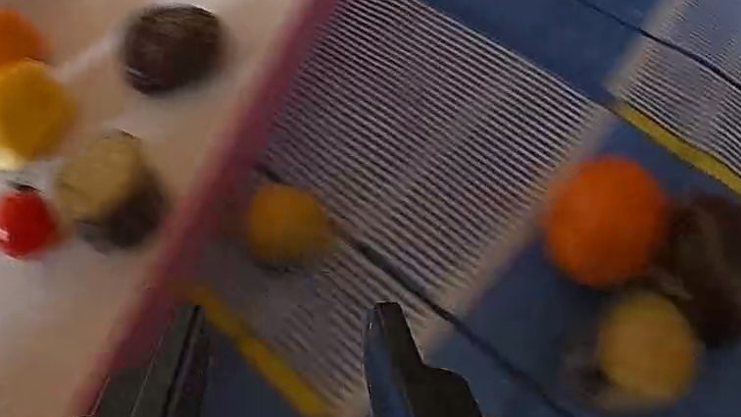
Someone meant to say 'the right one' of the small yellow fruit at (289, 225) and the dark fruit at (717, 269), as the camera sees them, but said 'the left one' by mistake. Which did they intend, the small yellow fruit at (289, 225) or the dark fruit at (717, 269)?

the dark fruit

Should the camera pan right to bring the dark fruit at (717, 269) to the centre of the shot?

yes

